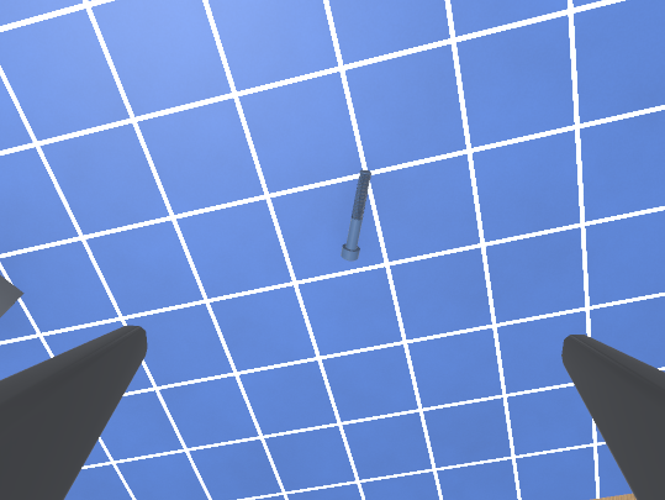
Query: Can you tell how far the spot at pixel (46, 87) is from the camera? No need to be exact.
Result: approximately 21 cm
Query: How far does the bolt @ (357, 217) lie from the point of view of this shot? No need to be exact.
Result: approximately 22 cm
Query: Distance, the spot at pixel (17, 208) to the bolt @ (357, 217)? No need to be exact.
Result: approximately 15 cm
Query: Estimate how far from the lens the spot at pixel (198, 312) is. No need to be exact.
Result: approximately 25 cm
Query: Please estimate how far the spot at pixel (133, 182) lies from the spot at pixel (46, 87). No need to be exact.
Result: approximately 5 cm
